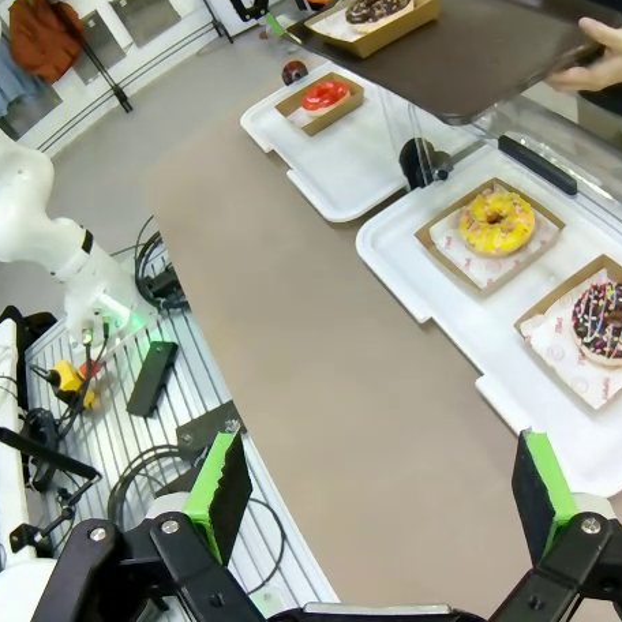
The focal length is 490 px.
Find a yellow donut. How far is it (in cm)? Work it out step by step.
Pixel: (497, 223)
Endpoints: (458, 223), (535, 223)
Apparent size = 535 - 458 = 77 px
Actual size ~ 9.6 cm
Depth = focal length * actual size / apparent size = 490 * 9.6 / 77 = 61.1 cm
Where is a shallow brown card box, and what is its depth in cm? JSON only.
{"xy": [424, 233], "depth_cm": 61.9}
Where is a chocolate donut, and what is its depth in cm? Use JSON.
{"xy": [615, 322], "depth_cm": 45.7}
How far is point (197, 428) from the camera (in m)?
0.760
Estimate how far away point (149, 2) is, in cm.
314.7
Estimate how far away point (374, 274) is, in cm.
64.2
